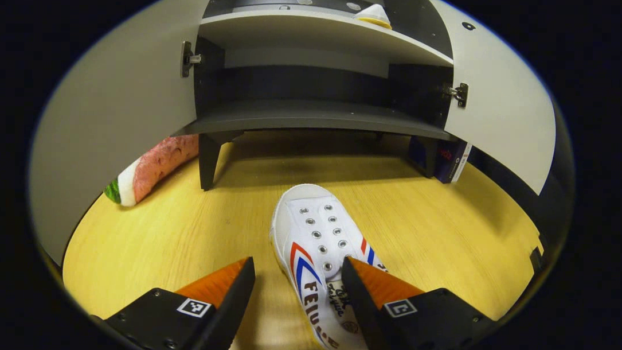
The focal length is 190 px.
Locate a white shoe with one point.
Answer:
[317,253]

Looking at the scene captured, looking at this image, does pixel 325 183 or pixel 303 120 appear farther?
pixel 325 183

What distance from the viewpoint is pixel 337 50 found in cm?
36.7

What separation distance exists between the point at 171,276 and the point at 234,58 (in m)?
0.500

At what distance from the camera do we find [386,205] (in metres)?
0.261

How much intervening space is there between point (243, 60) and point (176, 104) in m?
0.316

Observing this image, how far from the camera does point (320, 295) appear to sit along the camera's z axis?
10.7cm

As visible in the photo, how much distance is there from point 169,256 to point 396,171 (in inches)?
16.55

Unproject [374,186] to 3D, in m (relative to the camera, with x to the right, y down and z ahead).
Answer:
(0.111, 0.021, 0.305)

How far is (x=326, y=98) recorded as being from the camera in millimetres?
449

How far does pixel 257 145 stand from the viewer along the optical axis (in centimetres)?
42.3

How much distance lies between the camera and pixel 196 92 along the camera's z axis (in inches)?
7.04

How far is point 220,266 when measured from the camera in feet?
0.491

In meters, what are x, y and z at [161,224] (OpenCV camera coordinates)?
(-0.206, 0.074, 0.183)

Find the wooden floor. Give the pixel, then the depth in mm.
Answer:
[179,236], 173 mm

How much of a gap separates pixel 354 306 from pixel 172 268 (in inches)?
7.33

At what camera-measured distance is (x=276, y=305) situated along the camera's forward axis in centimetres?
12.2

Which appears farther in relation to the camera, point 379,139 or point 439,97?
point 379,139

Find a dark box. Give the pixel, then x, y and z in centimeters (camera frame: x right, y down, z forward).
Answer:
(451, 161), at (29.6, -3.8, 30.1)

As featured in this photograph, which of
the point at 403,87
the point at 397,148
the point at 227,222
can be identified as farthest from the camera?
the point at 397,148
